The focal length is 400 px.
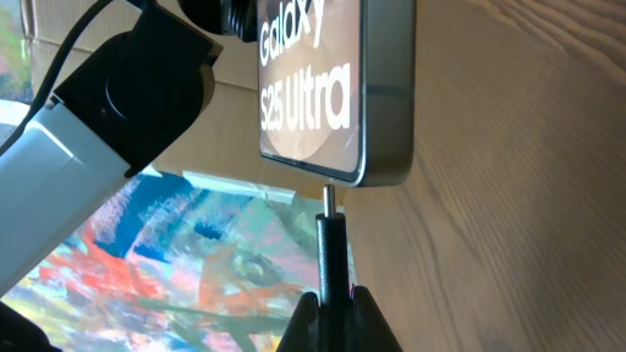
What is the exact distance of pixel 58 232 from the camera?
229mm

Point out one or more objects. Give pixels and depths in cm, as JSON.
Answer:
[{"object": "brightly painted sheet", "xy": [207, 276], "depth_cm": 99.8}]

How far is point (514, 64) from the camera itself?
35.9 centimetres

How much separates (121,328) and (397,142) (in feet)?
4.105

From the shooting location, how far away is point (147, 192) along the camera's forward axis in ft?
2.787

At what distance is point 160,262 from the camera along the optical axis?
966 mm

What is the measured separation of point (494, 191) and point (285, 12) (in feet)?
1.019

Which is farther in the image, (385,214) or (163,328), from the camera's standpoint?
(163,328)

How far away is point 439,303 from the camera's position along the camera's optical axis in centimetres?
40.7

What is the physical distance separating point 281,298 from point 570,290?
87.8 cm

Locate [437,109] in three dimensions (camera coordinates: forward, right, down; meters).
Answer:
(0.498, 0.158, -0.085)

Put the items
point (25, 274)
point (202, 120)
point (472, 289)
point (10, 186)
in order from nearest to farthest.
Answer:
point (10, 186) < point (25, 274) < point (472, 289) < point (202, 120)

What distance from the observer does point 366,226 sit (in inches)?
26.72

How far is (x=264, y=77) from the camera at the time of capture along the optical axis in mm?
124

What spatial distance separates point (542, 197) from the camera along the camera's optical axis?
0.295 m

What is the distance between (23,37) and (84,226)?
1.369 ft

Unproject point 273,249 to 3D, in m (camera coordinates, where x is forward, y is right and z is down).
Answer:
(0.953, -0.094, 0.177)

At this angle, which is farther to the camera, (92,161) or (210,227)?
(210,227)
